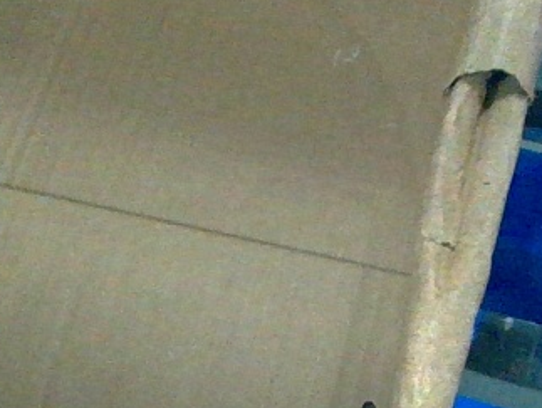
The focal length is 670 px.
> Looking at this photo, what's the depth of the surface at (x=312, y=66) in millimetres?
About 304 millimeters.
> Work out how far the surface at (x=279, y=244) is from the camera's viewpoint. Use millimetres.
About 273 millimeters.
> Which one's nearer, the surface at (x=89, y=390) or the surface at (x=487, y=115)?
The surface at (x=487, y=115).
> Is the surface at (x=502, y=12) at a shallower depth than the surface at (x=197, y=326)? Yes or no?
Yes.
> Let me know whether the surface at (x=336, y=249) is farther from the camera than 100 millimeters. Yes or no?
Yes.
